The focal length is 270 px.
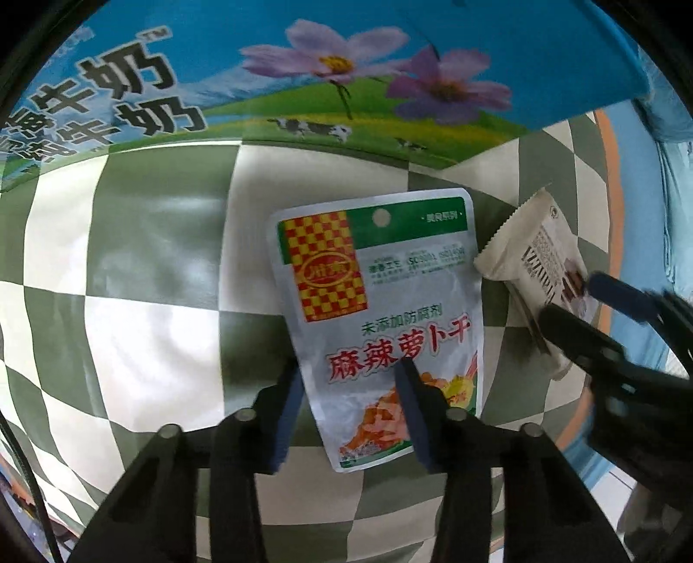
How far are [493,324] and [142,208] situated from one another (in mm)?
196

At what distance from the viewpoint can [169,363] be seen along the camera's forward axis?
10.4 centimetres

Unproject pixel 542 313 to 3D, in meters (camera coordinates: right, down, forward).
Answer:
(0.113, 0.011, 0.125)

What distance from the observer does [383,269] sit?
119 mm

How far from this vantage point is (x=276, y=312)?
0.373 feet

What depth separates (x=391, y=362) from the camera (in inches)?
4.98

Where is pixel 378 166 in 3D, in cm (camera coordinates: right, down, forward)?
(1.4, -5.9, 11.3)

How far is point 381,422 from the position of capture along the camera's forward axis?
0.430ft

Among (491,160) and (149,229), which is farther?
(491,160)

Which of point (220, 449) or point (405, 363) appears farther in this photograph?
point (405, 363)

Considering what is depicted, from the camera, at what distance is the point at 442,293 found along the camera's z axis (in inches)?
5.01

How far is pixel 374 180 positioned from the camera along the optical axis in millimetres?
114

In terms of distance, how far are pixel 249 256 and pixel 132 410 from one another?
113mm

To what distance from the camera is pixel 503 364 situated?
0.485ft

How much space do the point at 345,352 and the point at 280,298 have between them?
0.04 m

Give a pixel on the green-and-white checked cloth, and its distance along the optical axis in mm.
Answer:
(143, 277), 97 mm

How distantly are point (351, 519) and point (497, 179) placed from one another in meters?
0.24

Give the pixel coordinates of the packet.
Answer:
(537,264)

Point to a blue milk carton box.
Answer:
(303, 74)

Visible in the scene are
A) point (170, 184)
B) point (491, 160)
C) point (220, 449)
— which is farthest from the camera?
point (491, 160)
